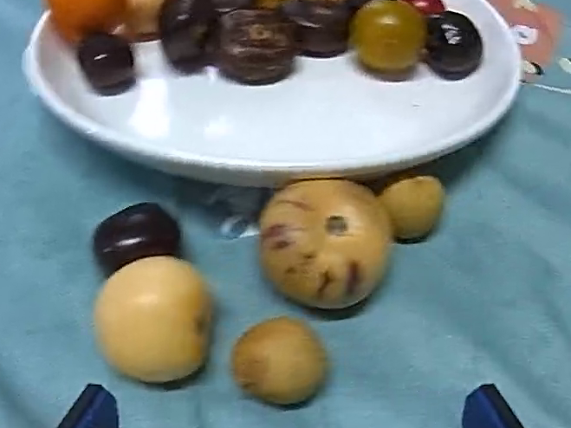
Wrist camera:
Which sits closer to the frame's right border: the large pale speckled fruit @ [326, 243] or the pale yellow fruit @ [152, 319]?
the large pale speckled fruit

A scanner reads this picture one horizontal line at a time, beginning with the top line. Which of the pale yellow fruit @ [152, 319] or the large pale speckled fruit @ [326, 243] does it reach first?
the large pale speckled fruit

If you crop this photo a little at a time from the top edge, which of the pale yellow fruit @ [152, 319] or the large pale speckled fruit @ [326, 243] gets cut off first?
the large pale speckled fruit

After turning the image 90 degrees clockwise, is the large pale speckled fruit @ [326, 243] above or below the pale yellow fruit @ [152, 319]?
below

